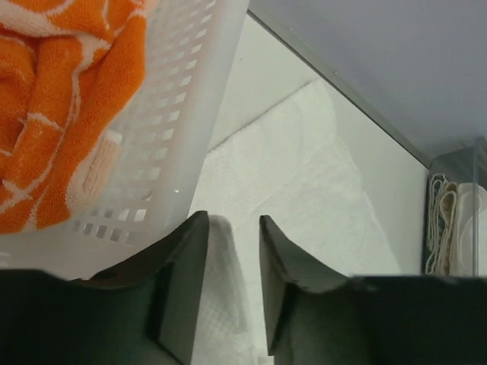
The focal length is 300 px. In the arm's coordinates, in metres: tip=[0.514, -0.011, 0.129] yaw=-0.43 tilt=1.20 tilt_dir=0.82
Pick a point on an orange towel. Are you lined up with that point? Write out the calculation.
Orange towel: pixel (71, 53)
Spot straight below the gripper: (149, 228)
Offset right in the picture ≈ -0.073 m
Offset up in the picture ≈ 0.087 m
Picture right, in the arm's axes = (cos(yaw), sin(yaw)) = (cos(-0.43), sin(-0.43)) = (0.909, -0.417)
Picture up, in the arm's axes = (-sin(yaw), cos(yaw)) = (0.417, 0.909)
Move = offset right × picture right + offset up × picture up = -0.073 × (0.909, -0.417) + 0.087 × (0.417, 0.909) = (-0.030, 0.110) m
New position = tip + move = (0.514, -0.011) + (-0.030, 0.110) = (0.484, 0.099) m
Length of the move = √((-0.030)² + 0.110²) = 0.114 m
Lined up (within 0.02 m)? 0.114 ≥ 0.02, so no
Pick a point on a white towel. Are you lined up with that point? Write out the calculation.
White towel: pixel (286, 167)
Spot straight below the gripper: (149, 228)
Offset right in the picture ≈ 0.152 m
Offset up in the picture ≈ 0.074 m
Picture right, in the arm's axes = (cos(yaw), sin(yaw)) = (cos(-0.43), sin(-0.43)) = (0.909, -0.417)
Picture up, in the arm's axes = (-sin(yaw), cos(yaw)) = (0.417, 0.909)
Move = offset right × picture right + offset up × picture up = 0.152 × (0.909, -0.417) + 0.074 × (0.417, 0.909) = (0.169, 0.004) m
New position = tip + move = (0.514, -0.011) + (0.169, 0.004) = (0.683, -0.007) m
Length of the move = √(0.169² + 0.004²) = 0.169 m
Lined up (within 0.02 m)? 0.169 ≥ 0.02, so no
